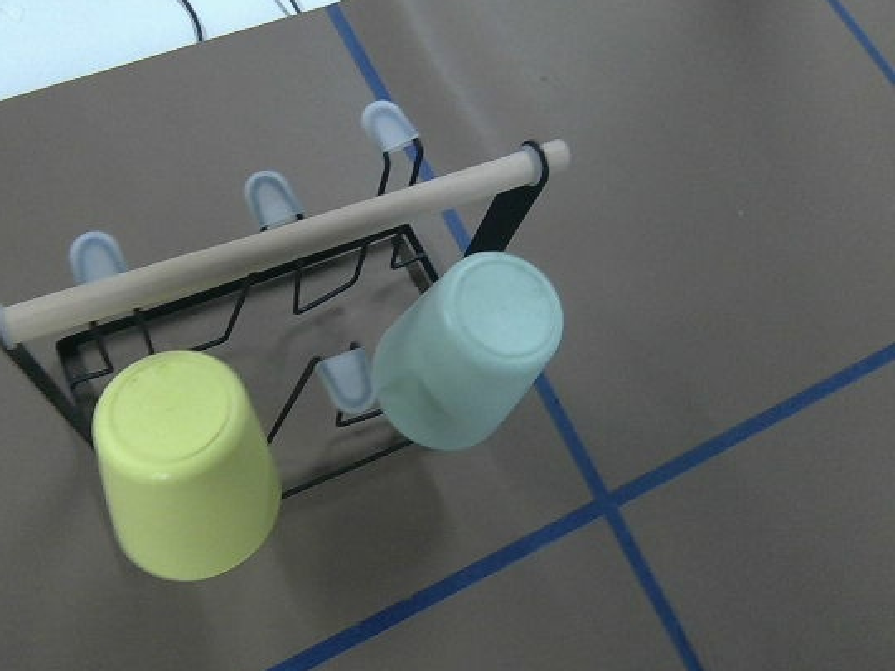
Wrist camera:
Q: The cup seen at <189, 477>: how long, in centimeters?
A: 9.8
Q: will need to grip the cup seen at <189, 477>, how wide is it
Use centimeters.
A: 6.4
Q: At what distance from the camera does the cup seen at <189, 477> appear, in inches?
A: 11.0
